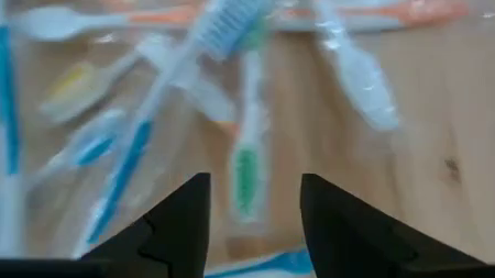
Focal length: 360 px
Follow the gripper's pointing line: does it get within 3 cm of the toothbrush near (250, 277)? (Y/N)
N
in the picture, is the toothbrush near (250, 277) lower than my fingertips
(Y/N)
Y
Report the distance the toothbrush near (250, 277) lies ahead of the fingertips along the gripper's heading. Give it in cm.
2.5 cm
